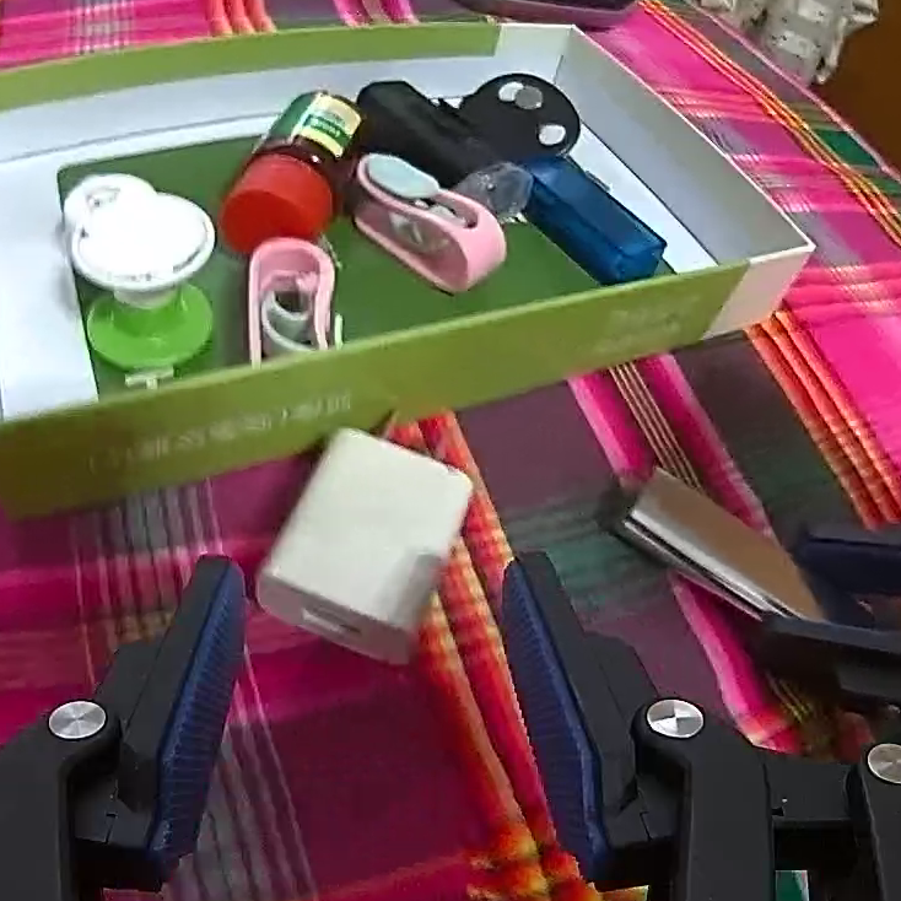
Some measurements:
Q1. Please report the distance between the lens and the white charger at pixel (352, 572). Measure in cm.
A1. The estimated depth of the white charger at pixel (352, 572) from the camera is 14.2 centimetres.

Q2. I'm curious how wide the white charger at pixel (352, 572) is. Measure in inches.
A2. A gripper closing on the white charger at pixel (352, 572) needs an opening of about 1.2 inches.

